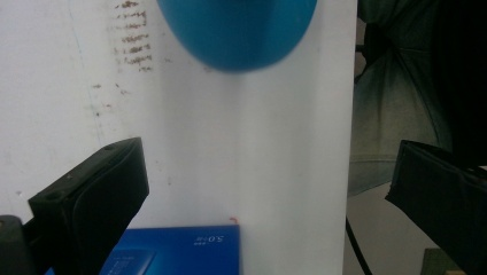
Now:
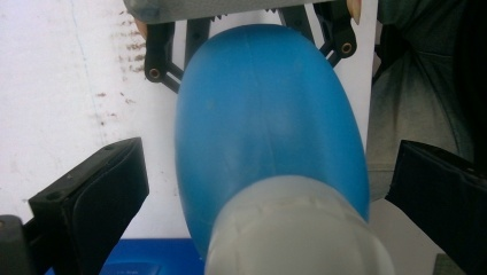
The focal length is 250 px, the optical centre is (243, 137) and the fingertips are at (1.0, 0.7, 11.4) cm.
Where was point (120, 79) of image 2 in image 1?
[115, 71]
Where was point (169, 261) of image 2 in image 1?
[164, 248]
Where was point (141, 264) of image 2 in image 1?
[137, 250]
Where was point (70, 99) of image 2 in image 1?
[66, 90]
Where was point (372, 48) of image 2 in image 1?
[354, 41]
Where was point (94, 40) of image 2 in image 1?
[90, 33]
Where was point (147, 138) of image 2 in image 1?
[143, 128]
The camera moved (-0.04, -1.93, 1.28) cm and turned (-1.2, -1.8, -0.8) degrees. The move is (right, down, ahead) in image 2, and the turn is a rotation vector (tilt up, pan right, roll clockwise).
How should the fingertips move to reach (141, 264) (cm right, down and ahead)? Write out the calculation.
Same point in image 1: (137, 250)
Lens distortion: small
With the camera's turn undone = (137, 250) rotated by (1.2, 1.8, 0.8) degrees = (146, 241)
Parallax in y = 241 - 264 = -23 px
Pixels from centre = 241 - 137 = 104 px
Depth = (focal length * move down - pixels from centre * move ahead) / parallax = (250 * (-1.93) - 104 * 1.28) / (-23) = (-482.5 - 133.12) / (-23) = -615.62 / (-23) = 26.8 cm
Right of the camera ≈ -11.0 cm
Down from the camera ≈ 13.8 cm
Offset = (right, down, depth) - fingertips = (-11.0, 13.8, 26.8) - (1.0, 0.7, 11.4) = (-12.0, 13.1, 15.4) cm
Would the fingertips close on that exact spot? no
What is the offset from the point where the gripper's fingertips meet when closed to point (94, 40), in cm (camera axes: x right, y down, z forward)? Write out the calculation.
Same point in image 1: (90, 33)
Lens distortion: small
With the camera's turn undone = (90, 33) rotated by (1.2, 1.8, 0.8) degrees = (101, 27)
Parallax in y = 27 - 40 = -13 px
Pixels from centre = 27 - 137 = -110 px
Depth = (focal length * move down - pixels from centre * move ahead) / parallax = (250 * (-1.93) - (-110) * 1.28) / (-13) = (-482.5 - (-140.8)) / (-13) = -341.7 / (-13) = 26.3 cm
Right of the camera ≈ -15.9 cm
Down from the camera ≈ -10.3 cm
Offset = (right, down, depth) - fingertips = (-15.9, -10.3, 26.3) - (1.0, 0.7, 11.4) = (-16.9, -11.0, 14.9) cm
Would the fingertips close on that exact spot? no
